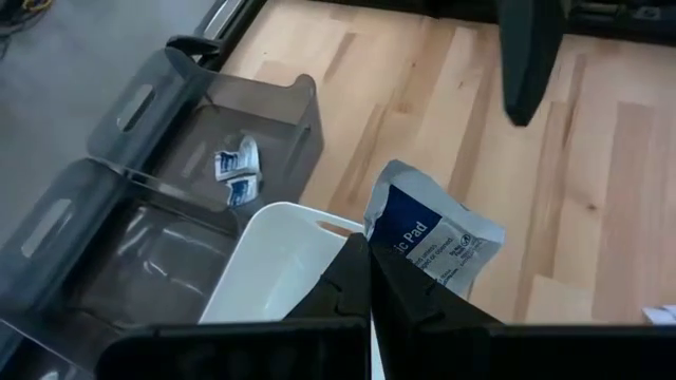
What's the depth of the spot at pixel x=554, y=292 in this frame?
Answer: 27 centimetres.
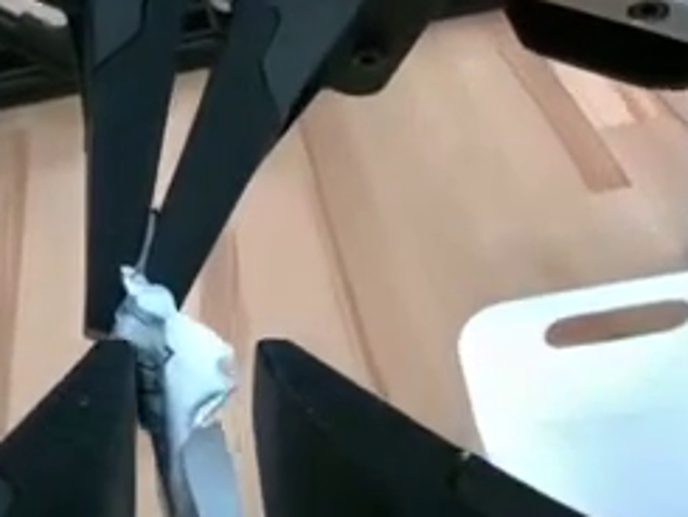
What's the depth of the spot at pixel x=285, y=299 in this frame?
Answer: 50 centimetres.
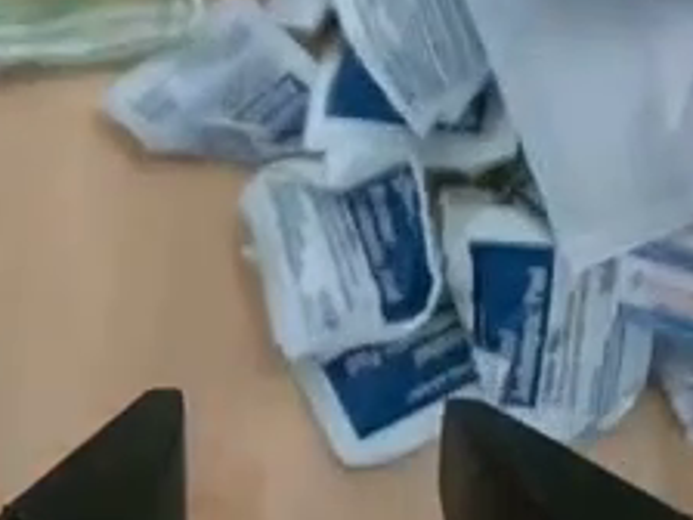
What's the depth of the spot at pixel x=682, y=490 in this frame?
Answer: 24 centimetres.
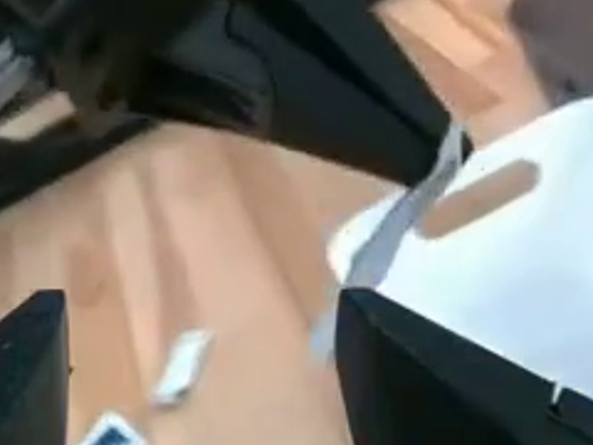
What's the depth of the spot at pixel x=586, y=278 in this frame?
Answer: 39 centimetres.
